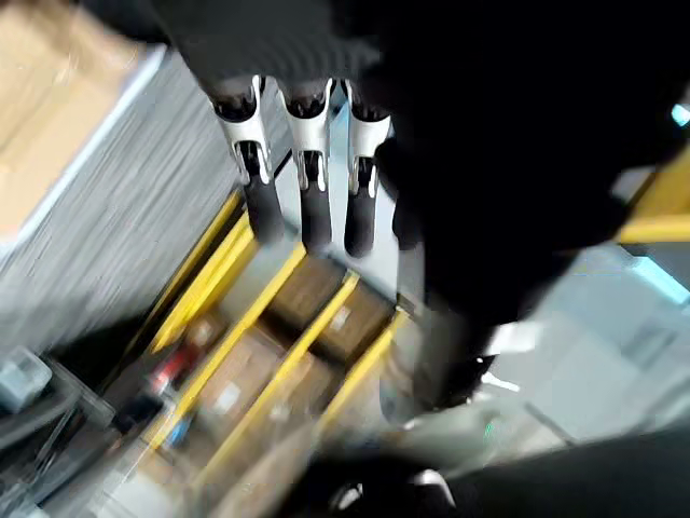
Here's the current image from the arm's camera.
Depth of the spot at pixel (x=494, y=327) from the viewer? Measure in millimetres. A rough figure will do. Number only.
103
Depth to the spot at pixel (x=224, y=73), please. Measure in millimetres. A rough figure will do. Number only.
77
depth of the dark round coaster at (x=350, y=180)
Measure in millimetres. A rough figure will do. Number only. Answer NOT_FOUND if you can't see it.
NOT_FOUND
